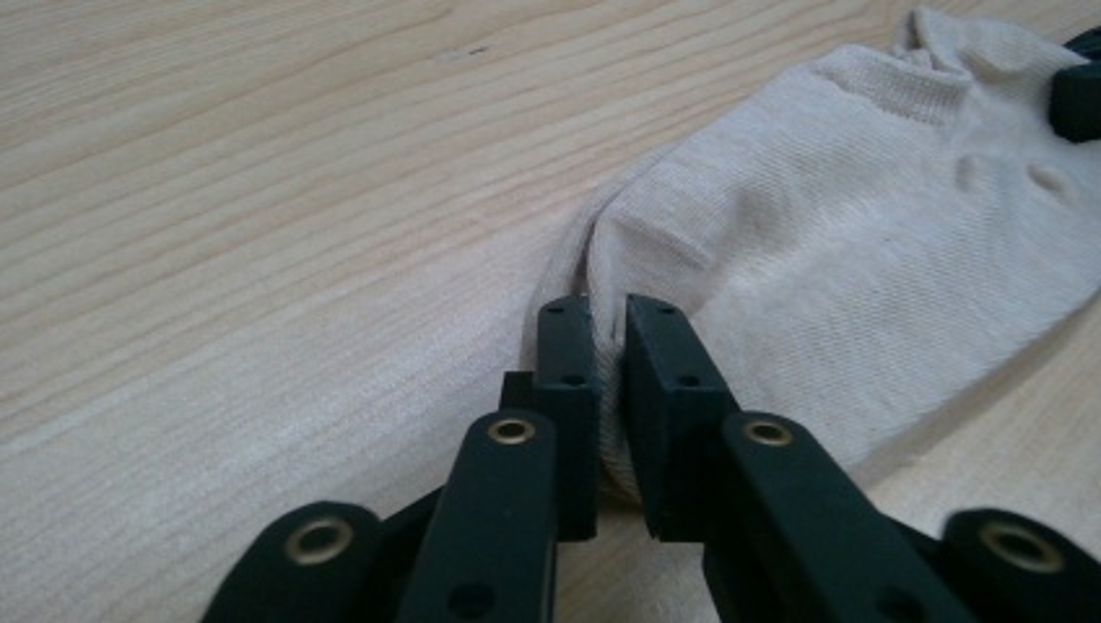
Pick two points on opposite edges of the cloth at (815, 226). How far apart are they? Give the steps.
Real size ≈ 7.9 cm
Endpoints: (741, 105), (929, 413)
Size in the image = √((929 − 741)² + (413 − 105)²) = 361 px
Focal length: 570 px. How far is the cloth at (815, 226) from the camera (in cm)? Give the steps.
Depth = focal length × real size ÷ size in the image = 570 × 7.9 ÷ 361 = 12.5 cm
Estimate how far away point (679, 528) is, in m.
0.077
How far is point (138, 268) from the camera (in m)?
0.120
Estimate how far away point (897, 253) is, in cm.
11.7
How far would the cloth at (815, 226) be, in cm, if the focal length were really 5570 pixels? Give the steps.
Depth = focal length × real size ÷ size in the image = 5570 × 7.9 ÷ 361 = 121.9 cm
